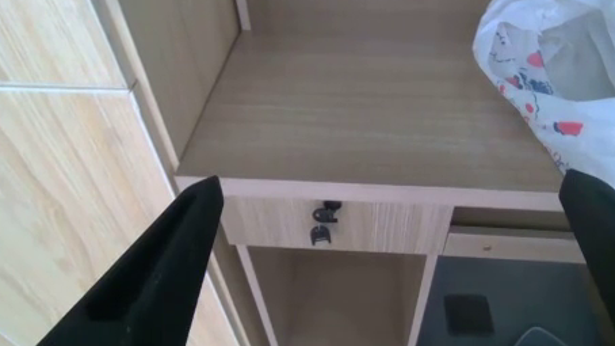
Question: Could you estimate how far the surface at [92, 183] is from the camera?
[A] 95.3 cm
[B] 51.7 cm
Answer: B

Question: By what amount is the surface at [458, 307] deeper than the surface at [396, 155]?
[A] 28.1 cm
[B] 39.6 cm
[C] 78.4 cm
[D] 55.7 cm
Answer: D

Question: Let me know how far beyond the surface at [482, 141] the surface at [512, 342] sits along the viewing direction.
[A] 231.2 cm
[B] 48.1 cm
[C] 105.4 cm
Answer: B

